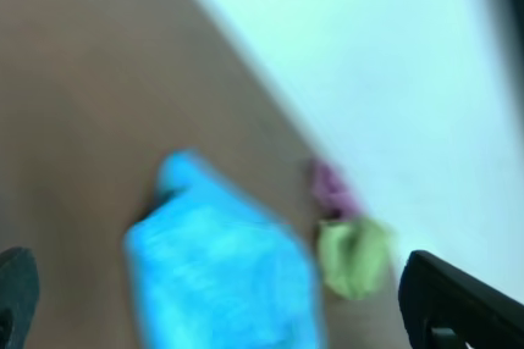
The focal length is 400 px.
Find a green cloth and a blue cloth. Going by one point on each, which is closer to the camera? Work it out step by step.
Green cloth: pixel (354, 239), depth ≈ 66.3 cm
Blue cloth: pixel (219, 262), depth ≈ 38.2 cm
Compare the depths: 38.2 < 66.3
Closer: blue cloth
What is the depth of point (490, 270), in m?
1.023
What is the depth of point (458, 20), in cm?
65.0
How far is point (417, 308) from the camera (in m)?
0.088
